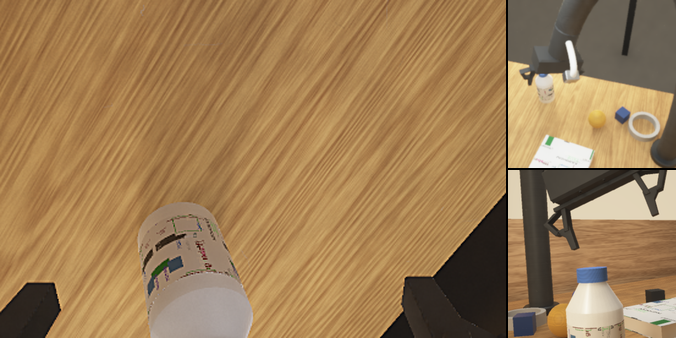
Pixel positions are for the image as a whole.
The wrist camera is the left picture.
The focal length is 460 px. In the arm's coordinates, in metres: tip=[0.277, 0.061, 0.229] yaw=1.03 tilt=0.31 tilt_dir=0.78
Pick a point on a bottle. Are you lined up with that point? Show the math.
Bottle: pixel (196, 303)
Spot straight below the gripper: (164, 111)
Gap right in the picture ≈ -0.003 m
Gap up in the picture ≈ -0.068 m
Picture right, in the arm's axes = (cos(yaw), sin(yaw)) = (cos(1.03), sin(1.03)) = (0.515, 0.857)
Picture up, in the arm's axes = (-sin(yaw), cos(yaw)) = (-0.857, 0.515)
Move = gap right × picture right + gap up × picture up = -0.003 × (0.515, 0.857) + (-0.068) × (-0.857, 0.515) = (0.057, -0.038) m
Target = tip + move = (0.277, 0.061) + (0.057, -0.038) = (0.334, 0.023) m
Distance to move = √(0.057² + (-0.038)²) = 0.069 m
Lined up (within 0.02 m)? 0.069 ≥ 0.02, so no
